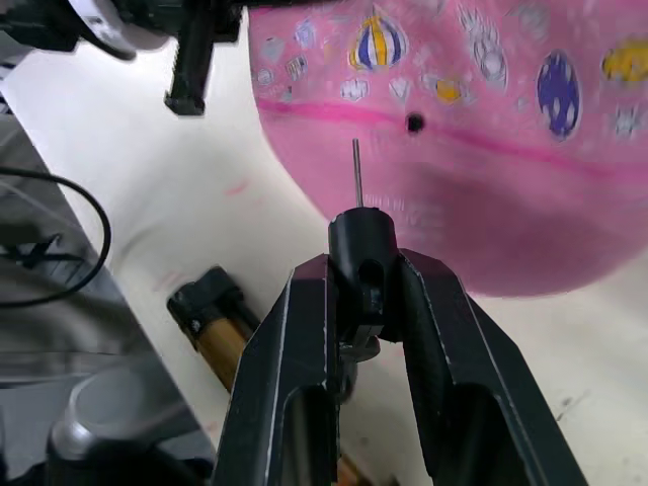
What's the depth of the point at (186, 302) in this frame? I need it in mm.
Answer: 265
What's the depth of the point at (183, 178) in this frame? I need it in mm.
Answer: 323
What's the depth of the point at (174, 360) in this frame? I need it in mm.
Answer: 261
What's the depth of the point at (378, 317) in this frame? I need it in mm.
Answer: 83
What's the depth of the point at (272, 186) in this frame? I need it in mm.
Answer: 282
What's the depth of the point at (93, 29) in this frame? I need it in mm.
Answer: 152
